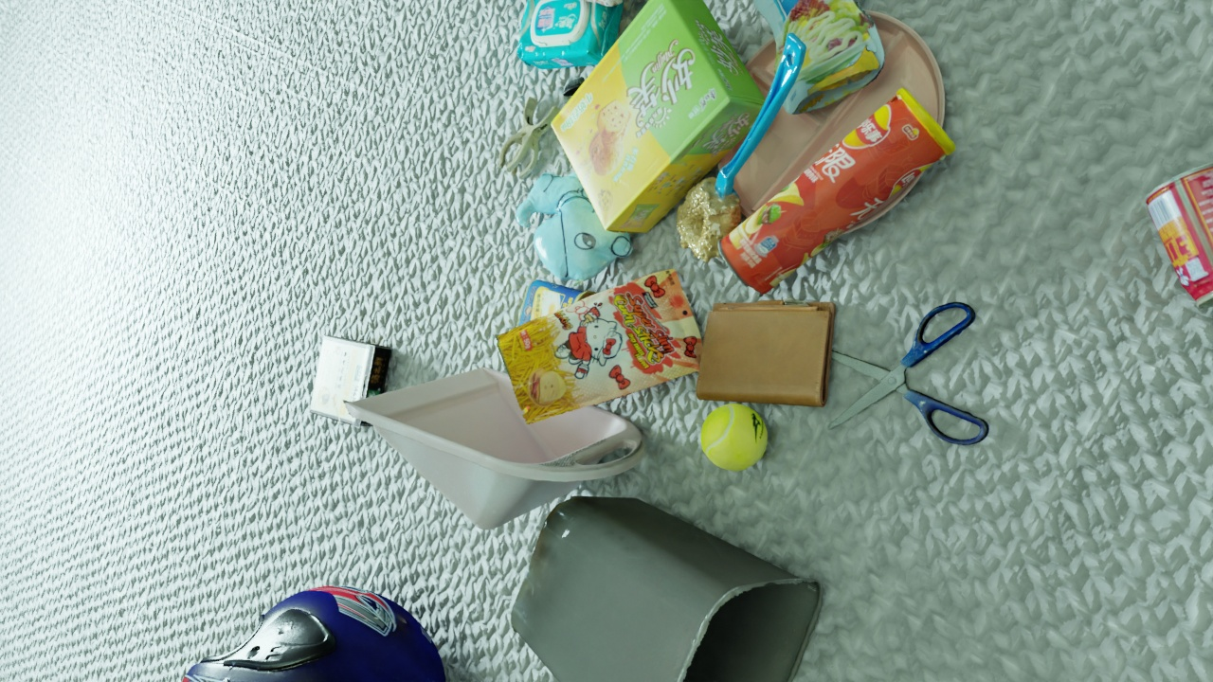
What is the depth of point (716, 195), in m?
0.819
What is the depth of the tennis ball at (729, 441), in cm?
85.5
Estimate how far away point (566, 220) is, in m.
0.984
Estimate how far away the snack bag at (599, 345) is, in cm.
92.1
